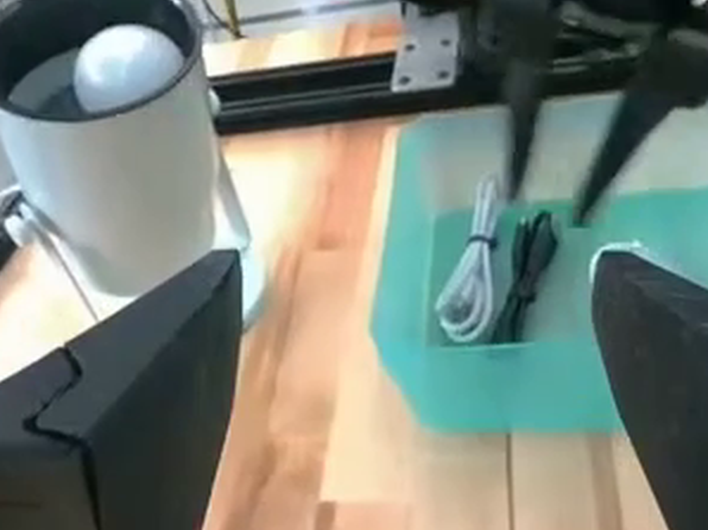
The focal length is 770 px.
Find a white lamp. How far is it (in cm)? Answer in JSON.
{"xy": [89, 74], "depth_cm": 44.2}
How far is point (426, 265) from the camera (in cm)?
54.0
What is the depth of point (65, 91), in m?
0.45
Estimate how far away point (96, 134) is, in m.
0.42
